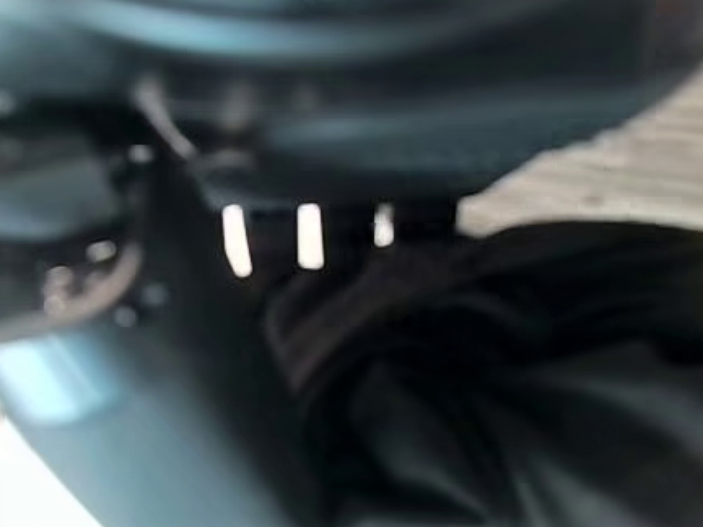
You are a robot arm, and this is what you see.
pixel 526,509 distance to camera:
8.0 centimetres.
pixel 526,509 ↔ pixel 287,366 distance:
5.0 centimetres.
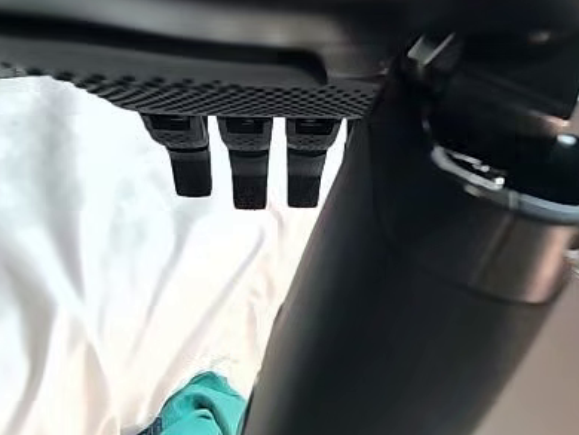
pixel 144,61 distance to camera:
6.0 centimetres.
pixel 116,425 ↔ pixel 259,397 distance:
34.0 centimetres.
